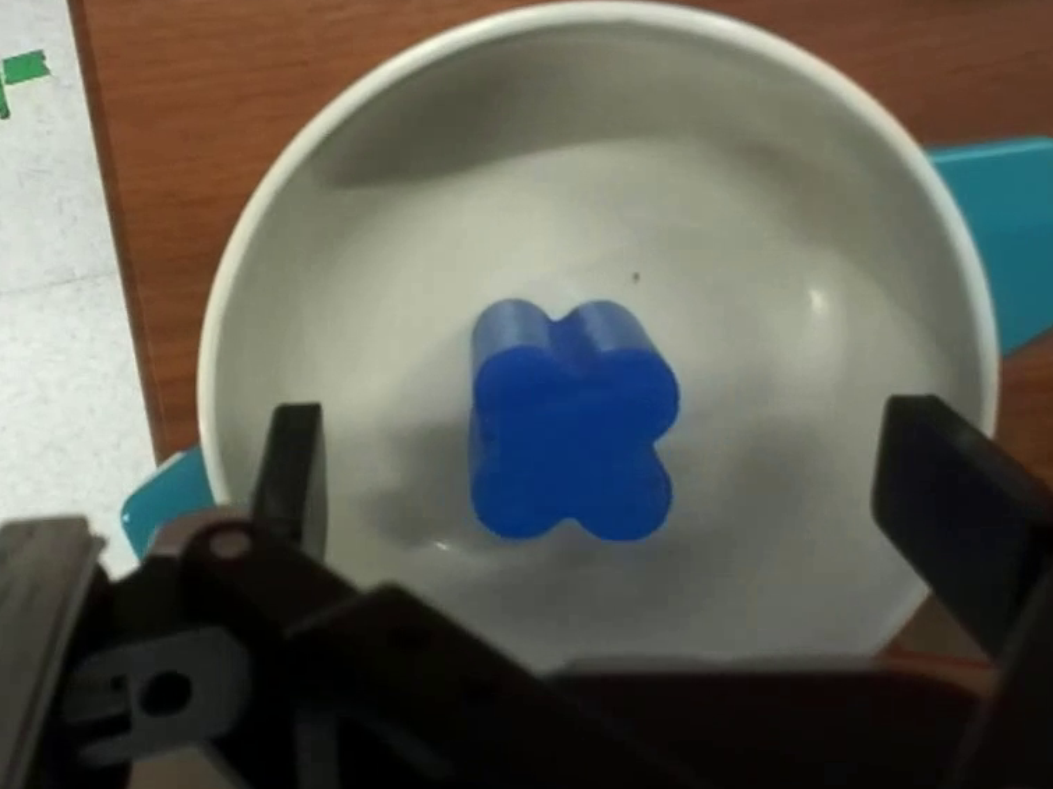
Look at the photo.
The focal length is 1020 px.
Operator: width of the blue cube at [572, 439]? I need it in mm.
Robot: about 36 mm
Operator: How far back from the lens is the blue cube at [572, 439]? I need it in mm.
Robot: about 182 mm
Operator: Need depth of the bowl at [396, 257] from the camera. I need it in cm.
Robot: about 21.5 cm
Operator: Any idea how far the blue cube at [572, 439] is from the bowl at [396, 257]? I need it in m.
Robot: about 0.058 m
